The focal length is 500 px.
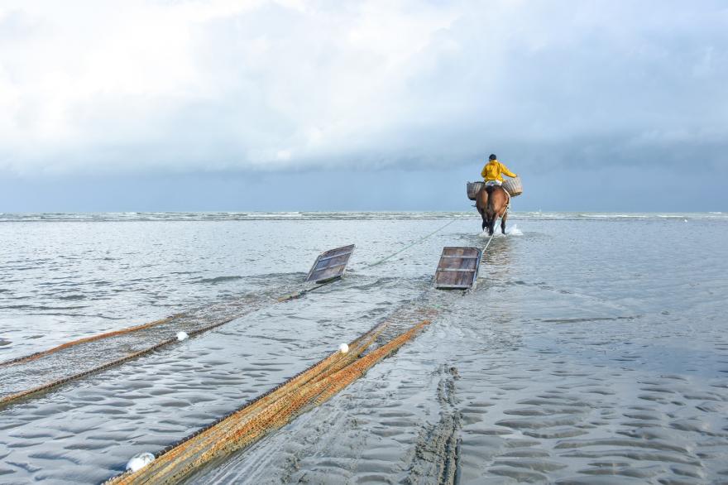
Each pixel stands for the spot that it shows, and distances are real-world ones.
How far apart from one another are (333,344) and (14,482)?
4010 millimetres

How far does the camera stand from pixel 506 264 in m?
15.4

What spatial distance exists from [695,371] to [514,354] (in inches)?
74.7

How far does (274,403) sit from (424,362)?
2103 mm

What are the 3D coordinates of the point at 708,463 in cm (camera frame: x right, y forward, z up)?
(238, 343, -153)

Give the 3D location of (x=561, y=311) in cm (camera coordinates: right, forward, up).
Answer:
(347, 874, -122)

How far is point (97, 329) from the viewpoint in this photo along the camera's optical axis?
25.7 ft

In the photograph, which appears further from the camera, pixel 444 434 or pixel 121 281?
pixel 121 281

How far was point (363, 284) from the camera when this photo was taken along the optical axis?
40.8 feet

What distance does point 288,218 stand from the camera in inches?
2712

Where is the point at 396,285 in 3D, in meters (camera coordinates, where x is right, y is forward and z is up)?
(0.80, 12.18, -1.04)

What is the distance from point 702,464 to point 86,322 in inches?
338

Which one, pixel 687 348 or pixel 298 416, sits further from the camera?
pixel 687 348

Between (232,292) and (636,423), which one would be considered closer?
(636,423)

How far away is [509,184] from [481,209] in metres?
2.43

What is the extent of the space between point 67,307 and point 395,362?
721 cm

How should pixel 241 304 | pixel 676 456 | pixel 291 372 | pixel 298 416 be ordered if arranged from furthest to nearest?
pixel 241 304
pixel 291 372
pixel 298 416
pixel 676 456

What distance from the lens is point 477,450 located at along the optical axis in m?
3.65

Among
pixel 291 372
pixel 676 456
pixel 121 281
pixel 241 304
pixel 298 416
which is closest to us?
pixel 676 456

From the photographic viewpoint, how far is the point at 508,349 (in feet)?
21.1

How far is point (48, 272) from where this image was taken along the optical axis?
1486 centimetres

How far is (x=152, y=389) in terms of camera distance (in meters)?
5.05

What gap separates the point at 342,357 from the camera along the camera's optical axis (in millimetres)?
6117
